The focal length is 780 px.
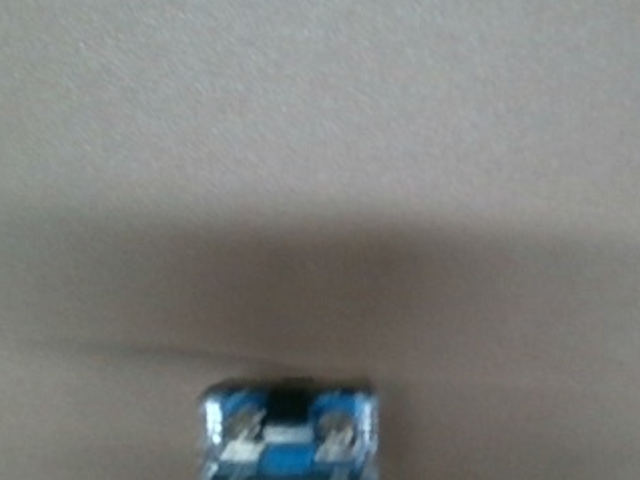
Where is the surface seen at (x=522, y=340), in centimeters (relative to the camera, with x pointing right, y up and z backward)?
(4.5, -2.2, -16.8)

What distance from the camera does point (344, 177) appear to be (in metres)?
0.165

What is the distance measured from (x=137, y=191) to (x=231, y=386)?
0.046m

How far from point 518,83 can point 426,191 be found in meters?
0.029

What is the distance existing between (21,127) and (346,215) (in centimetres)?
7.0

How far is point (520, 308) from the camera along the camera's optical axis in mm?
168

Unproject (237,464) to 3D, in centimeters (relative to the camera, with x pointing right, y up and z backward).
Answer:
(-1.5, -4.1, -13.8)

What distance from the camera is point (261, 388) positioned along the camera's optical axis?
0.145 meters

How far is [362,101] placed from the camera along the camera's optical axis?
0.164 metres

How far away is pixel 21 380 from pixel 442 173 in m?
0.102

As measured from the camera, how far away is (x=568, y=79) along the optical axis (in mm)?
163

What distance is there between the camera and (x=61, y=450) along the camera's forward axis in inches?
6.79

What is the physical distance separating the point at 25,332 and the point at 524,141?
0.376 ft

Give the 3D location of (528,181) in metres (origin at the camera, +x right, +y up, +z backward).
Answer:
(0.044, 0.012, -0.165)

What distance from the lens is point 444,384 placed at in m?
0.170

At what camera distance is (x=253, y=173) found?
0.543 ft

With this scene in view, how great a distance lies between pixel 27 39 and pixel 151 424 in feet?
0.278

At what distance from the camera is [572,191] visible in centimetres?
16.5
